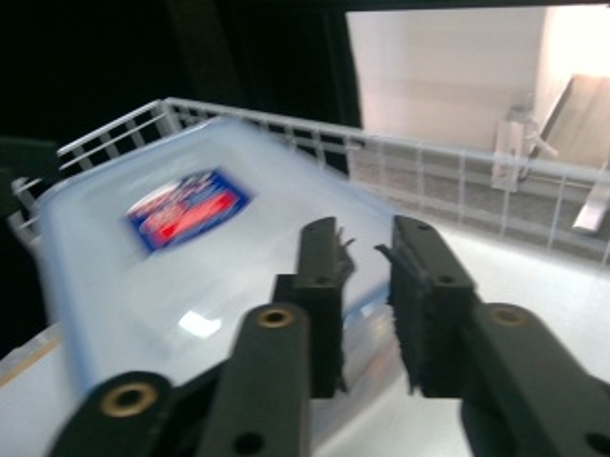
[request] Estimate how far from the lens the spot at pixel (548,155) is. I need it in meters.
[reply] ~1.565 meters
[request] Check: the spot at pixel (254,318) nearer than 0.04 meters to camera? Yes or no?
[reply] No
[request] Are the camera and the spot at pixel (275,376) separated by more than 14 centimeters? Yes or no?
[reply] No
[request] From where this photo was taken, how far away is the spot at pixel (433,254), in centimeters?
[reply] ~8.6 centimeters
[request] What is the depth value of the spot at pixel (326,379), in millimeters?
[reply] ~81 millimeters
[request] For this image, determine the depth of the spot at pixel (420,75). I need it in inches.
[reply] ~64.6 inches
